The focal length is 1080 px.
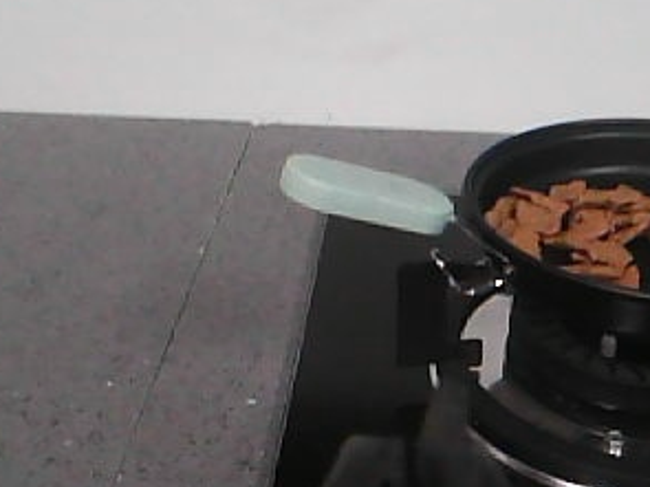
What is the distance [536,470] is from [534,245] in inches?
3.48

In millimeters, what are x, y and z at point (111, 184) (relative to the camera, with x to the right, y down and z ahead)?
(-123, -34, 644)

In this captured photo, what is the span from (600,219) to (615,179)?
0.063m

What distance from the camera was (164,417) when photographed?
45.6 cm

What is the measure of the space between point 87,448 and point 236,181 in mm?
241

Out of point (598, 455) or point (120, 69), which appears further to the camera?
point (120, 69)

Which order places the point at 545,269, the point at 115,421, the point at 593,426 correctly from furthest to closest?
the point at 115,421
the point at 593,426
the point at 545,269

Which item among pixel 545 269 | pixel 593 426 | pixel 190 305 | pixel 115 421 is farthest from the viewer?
pixel 190 305

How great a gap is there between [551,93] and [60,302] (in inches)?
13.47

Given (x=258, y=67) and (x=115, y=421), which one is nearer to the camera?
(x=115, y=421)

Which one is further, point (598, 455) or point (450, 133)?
point (450, 133)

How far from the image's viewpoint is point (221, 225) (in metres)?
0.599

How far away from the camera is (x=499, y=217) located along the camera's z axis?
1.463 feet

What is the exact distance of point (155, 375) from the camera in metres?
0.481

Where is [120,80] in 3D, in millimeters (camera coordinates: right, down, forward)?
(-132, -105, 721)

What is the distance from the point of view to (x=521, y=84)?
694 millimetres

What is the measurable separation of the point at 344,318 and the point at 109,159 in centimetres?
23.0

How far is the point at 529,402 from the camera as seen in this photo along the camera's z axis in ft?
1.417

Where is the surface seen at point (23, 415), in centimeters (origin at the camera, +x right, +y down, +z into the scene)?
(-12.4, 7.1, 46.0)

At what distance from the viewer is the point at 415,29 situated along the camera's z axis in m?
0.682

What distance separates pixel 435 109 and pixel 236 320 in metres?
0.256

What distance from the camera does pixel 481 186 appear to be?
448 mm

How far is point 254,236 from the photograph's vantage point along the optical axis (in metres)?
0.589
